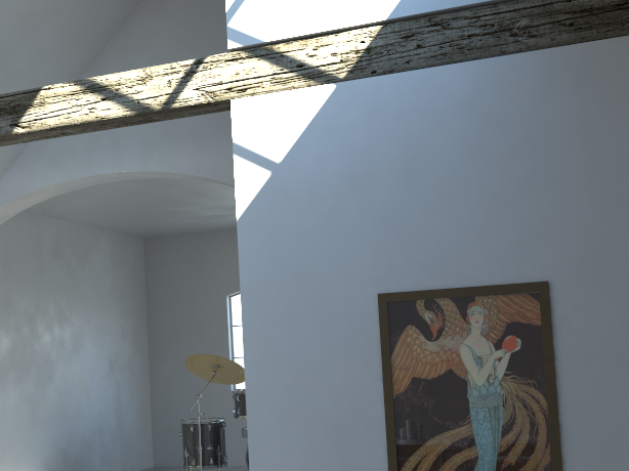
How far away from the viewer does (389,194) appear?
4205 mm

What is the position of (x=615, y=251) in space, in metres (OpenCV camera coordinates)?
(1.24, 0.07, 3.91)

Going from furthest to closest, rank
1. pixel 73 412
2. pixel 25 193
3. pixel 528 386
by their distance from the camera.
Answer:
pixel 73 412, pixel 25 193, pixel 528 386

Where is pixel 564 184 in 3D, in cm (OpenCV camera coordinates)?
(106, -21, 399)

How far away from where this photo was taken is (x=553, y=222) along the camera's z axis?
3990mm

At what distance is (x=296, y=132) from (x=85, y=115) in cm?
118

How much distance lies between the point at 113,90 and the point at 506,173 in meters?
2.03

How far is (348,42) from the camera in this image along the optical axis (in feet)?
14.3

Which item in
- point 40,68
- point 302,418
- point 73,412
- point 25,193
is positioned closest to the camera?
point 302,418

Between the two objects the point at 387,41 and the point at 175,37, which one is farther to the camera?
the point at 175,37

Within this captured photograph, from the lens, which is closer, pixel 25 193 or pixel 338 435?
pixel 338 435

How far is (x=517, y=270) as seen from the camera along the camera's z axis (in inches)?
158

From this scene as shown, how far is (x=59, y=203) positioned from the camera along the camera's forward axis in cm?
882

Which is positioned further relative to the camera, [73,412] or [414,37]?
[73,412]

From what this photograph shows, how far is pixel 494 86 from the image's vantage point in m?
4.13

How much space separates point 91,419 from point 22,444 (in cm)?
137

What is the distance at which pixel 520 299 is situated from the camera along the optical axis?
3.99 m

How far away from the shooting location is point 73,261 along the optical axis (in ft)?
32.7

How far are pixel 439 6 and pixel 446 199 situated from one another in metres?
0.87

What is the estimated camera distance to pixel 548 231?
13.1 ft

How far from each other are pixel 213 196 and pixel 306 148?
4.76 m

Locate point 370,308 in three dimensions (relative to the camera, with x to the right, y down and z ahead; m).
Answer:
(0.25, 0.34, 4.17)

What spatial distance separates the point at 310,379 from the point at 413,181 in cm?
102
